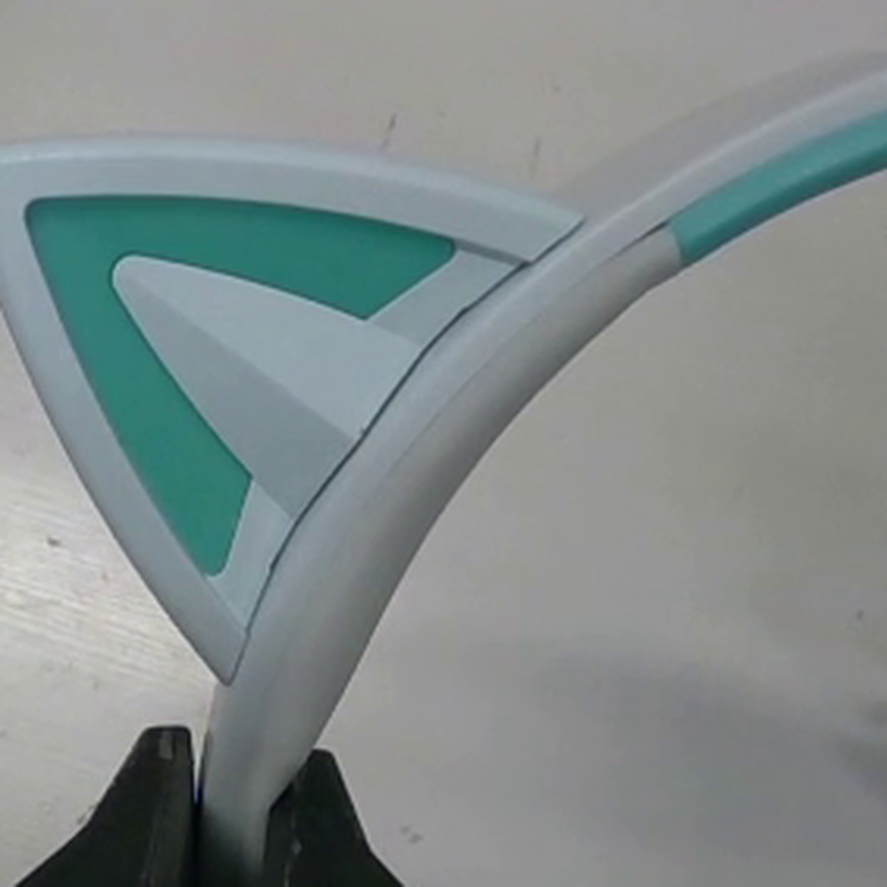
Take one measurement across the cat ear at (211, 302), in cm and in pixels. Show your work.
Real span ≈ 4.0 cm
Edge pixels: (10, 149), (371, 424)
Apparent span = √((371 - 10)² + (424 - 149)²) = 454 px
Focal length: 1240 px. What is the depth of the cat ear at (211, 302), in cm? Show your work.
Distance from the camera = focal length · real span / apparent span = 1240 · 4.0 / 454 = 10.9 cm
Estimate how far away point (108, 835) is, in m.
0.107
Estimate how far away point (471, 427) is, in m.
0.111
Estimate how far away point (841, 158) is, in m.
0.101
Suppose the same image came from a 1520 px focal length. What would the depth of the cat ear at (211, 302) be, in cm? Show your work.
Distance from the camera = focal length · real span / apparent span = 1520 · 4.0 / 454 = 13.4 cm
